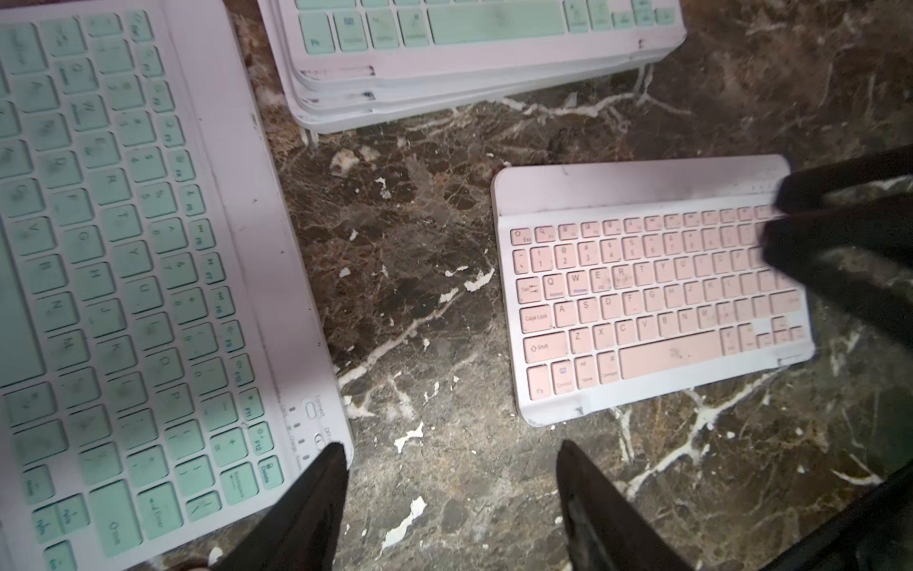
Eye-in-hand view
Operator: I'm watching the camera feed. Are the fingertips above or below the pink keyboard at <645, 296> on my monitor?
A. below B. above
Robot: A. below
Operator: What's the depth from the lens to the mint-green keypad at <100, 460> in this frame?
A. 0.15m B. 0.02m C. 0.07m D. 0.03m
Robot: A. 0.15m
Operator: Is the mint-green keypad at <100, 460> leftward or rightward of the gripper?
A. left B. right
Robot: A. left
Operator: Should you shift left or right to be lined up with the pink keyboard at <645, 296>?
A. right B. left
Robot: A. right
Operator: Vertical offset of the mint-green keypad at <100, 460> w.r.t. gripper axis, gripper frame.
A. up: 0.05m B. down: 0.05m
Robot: B. down: 0.05m
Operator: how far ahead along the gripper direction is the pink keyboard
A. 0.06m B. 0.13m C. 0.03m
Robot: B. 0.13m
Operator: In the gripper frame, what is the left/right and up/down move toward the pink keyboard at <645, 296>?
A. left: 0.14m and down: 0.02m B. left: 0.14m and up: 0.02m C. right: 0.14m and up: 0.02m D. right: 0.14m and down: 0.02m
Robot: D. right: 0.14m and down: 0.02m
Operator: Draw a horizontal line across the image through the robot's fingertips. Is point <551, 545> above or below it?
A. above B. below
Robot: B. below
